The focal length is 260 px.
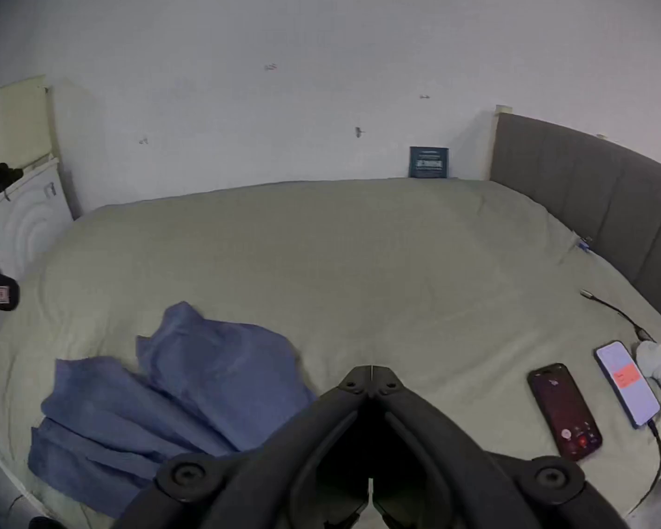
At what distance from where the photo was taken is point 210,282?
510mm

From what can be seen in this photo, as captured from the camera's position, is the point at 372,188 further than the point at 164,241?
Yes

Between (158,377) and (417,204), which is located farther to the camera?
(417,204)

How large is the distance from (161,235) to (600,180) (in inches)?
48.84

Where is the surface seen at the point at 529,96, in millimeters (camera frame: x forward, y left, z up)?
(807, -888, 785)

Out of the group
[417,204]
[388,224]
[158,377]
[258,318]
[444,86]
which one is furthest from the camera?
[444,86]

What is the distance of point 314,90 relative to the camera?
2.877ft

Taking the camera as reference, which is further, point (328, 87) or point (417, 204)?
point (328, 87)

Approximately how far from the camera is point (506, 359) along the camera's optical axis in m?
0.31

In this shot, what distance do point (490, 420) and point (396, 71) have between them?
3.637 feet

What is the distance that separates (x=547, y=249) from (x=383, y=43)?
3.032ft

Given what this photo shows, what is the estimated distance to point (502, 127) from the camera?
0.81 meters

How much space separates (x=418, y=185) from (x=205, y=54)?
101.7 centimetres

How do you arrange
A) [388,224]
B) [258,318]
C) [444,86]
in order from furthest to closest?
1. [444,86]
2. [388,224]
3. [258,318]

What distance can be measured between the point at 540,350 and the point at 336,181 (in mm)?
895

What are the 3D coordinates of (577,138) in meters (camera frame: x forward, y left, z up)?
(0.451, -0.672, 0.353)

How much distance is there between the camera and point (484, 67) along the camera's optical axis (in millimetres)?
768

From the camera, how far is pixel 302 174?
3.519 ft

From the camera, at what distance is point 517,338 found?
33.1 cm

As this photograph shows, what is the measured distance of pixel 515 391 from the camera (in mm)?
268

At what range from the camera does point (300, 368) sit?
0.34 m

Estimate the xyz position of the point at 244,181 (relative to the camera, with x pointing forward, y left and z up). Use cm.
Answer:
(108.1, 38.2, 35.2)

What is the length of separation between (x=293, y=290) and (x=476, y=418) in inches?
13.97
